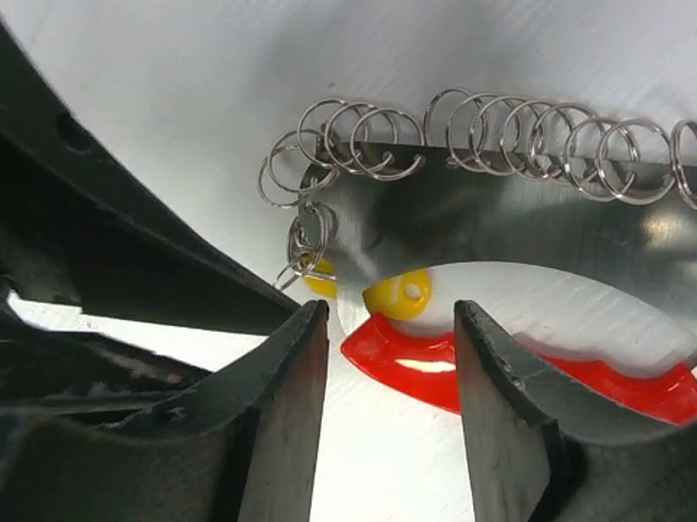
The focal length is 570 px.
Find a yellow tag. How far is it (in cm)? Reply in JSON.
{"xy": [403, 296], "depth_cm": 18.7}
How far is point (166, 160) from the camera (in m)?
0.209
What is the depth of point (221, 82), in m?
0.193
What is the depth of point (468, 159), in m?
0.170
